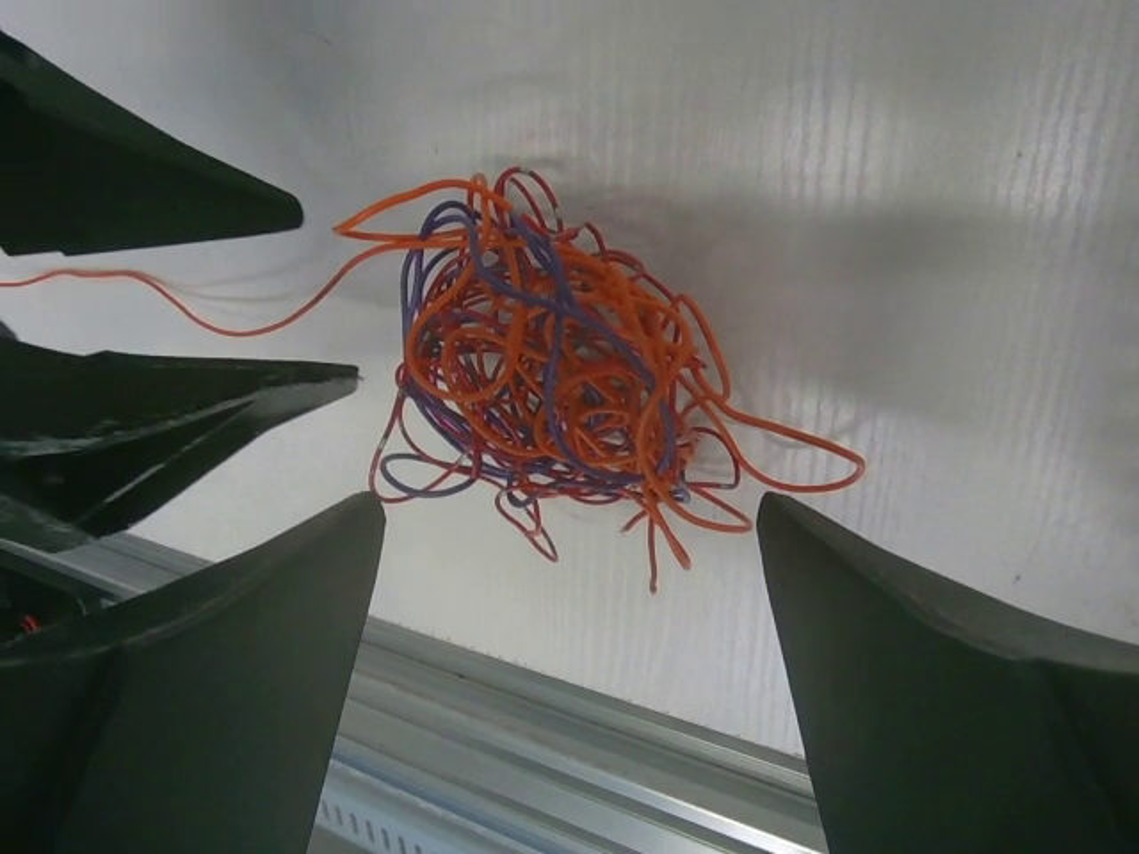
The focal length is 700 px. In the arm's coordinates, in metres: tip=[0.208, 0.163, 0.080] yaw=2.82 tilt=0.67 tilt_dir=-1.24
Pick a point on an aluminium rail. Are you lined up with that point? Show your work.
Aluminium rail: at (586, 712)
Where the gripper would land if lowered straight down: (629, 456)
Gap right in the picture ≈ -0.029 m
Gap up in the picture ≈ -0.131 m
Picture right, in the arm's axes = (cos(yaw), sin(yaw)) = (cos(2.82), sin(2.82)) = (-0.949, 0.316)
Picture up, in the arm's axes = (-sin(yaw), cos(yaw)) = (-0.316, -0.949)
Move = gap right · picture right + gap up · picture up = -0.029 · (-0.949, 0.316) + (-0.131) · (-0.316, -0.949) = (0.069, 0.115) m
Goal = tip + move = (0.208, 0.163) + (0.069, 0.115) = (0.277, 0.278) m
Length of the move = √(0.069² + 0.115²) = 0.134 m
Lined up (within 0.02 m)? 0.134 ≥ 0.02, so no
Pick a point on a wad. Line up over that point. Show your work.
Wad: at (543, 374)
Where the gripper would land if lowered straight down: (629, 456)
Gap right in the picture ≈ -0.017 m
Gap up in the picture ≈ 0.024 m
Picture right, in the arm's axes = (cos(yaw), sin(yaw)) = (cos(2.82), sin(2.82)) = (-0.949, 0.316)
Picture up, in the arm's axes = (-sin(yaw), cos(yaw)) = (-0.316, -0.949)
Move = gap right · picture right + gap up · picture up = -0.017 · (-0.949, 0.316) + 0.024 · (-0.316, -0.949) = (0.009, -0.028) m
Goal = tip + move = (0.208, 0.163) + (0.009, -0.028) = (0.217, 0.135) m
Length of the move = √(0.009² + (-0.028)²) = 0.029 m
Lined up already (within 0.02 m)? 0.029 ≥ 0.02, so no
